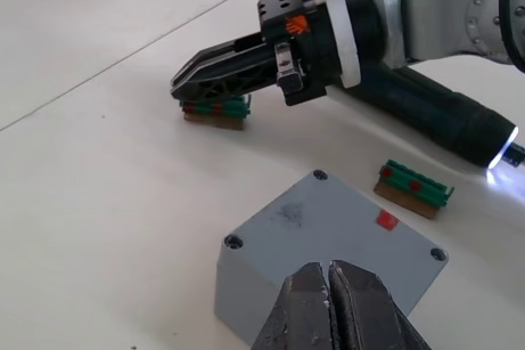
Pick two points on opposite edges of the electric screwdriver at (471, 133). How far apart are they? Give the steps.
Actual span ≈ 4.1 cm
Edges: (459, 155), (486, 106)
Span in pixels = √((486 - 459)² + (155 - 106)²) = 56 px
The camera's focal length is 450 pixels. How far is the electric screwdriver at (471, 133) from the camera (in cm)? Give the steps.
Distance from the camera = focal length × actual span / span in pixels = 450 × 4.1 / 56 = 32.9 cm
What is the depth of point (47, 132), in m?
0.289
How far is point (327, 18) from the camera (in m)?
0.262
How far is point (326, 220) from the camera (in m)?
0.205
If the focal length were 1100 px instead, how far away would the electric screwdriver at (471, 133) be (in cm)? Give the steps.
Distance from the camera = focal length × actual span / span in pixels = 1100 × 4.1 / 56 = 80.5 cm
